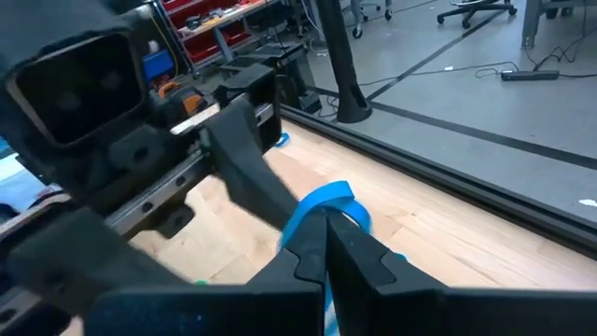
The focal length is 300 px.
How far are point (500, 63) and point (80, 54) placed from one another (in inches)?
103.38

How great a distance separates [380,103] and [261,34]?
2022 millimetres

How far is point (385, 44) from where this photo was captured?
313.9 centimetres

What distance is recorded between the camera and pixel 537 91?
69.40 inches

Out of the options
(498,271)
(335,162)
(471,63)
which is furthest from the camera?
(471,63)

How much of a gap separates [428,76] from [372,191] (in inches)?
89.78

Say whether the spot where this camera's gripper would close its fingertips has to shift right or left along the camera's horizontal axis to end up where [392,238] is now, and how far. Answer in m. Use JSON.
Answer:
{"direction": "right", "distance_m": 0.083}

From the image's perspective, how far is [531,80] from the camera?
1863mm

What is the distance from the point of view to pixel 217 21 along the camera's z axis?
118.21 inches

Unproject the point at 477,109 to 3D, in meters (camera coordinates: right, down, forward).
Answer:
(1.063, -0.364, 1.807)

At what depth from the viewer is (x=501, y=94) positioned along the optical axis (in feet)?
6.05

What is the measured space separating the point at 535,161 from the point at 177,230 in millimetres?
1659

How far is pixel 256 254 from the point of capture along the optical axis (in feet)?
1.15

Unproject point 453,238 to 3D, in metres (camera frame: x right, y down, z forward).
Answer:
(0.146, 0.065, 0.286)

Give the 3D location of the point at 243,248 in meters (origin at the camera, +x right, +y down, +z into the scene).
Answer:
(-0.067, 0.094, 0.361)

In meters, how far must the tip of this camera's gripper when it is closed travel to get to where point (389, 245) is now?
0.22

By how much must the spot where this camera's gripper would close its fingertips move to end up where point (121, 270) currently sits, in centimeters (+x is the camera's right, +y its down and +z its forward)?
(-7.6, 1.8, 0.0)

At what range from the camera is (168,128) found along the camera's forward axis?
0.15 m

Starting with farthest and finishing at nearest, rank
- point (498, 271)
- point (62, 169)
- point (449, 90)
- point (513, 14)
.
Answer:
point (513, 14), point (449, 90), point (498, 271), point (62, 169)

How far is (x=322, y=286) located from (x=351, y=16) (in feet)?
14.02

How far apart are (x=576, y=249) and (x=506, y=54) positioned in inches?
99.08

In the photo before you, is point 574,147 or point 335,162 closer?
point 335,162

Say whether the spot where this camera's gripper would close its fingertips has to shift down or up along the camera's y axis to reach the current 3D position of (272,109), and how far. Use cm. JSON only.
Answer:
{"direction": "up", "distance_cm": 5.7}

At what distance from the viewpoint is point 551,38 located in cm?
214.3

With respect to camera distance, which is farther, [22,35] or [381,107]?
[381,107]

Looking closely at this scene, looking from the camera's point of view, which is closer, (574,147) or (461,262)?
(461,262)

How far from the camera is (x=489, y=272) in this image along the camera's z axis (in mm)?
252
